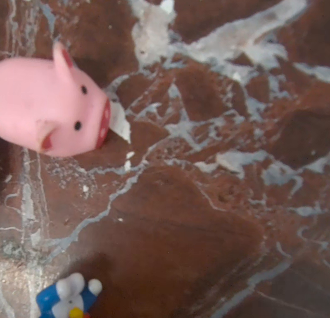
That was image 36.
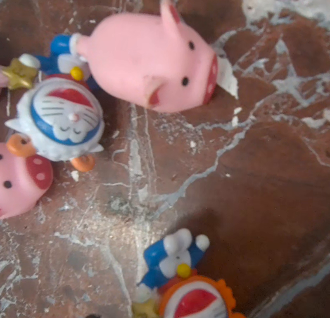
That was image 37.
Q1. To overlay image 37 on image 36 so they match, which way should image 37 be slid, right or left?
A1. left

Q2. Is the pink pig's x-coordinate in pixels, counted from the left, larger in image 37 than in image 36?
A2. yes

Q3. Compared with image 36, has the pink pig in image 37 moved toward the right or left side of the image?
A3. right

